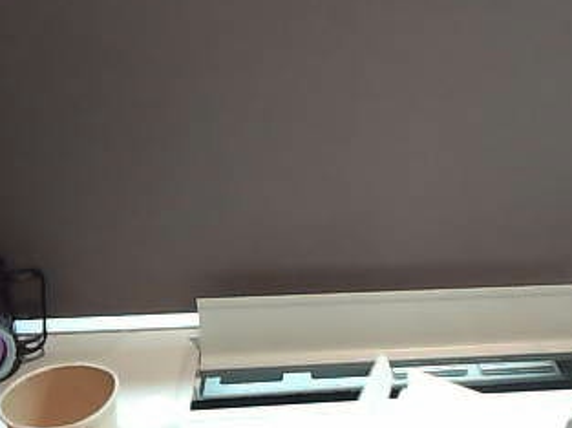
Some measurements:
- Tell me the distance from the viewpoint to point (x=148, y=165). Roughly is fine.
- 75 cm.
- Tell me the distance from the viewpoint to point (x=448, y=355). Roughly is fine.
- 76 cm.
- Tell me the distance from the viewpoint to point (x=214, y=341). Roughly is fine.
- 78 cm.
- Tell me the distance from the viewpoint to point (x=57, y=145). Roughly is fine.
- 75 cm.
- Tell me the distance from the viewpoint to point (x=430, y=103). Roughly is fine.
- 72 cm.
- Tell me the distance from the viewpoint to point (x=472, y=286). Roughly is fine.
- 80 cm.
